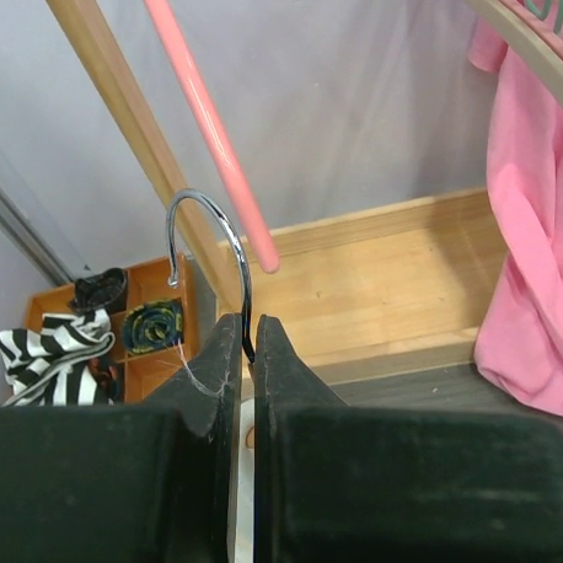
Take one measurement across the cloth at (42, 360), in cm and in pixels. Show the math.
Real size ~ 14.3 cm
Endpoints: (4, 363), (108, 356)
Size in pixels = sqrt((108 - 4)**2 + (363 - 356)**2) = 104 px
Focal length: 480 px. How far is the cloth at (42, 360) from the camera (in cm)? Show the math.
Depth = focal length * real size / size in pixels = 480 * 14.3 / 104 = 66.0 cm
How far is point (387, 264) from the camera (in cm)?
68.0
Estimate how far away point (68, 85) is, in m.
0.60
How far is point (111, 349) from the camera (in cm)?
65.1
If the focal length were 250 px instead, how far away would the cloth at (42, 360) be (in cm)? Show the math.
Depth = focal length * real size / size in pixels = 250 * 14.3 / 104 = 34.4 cm
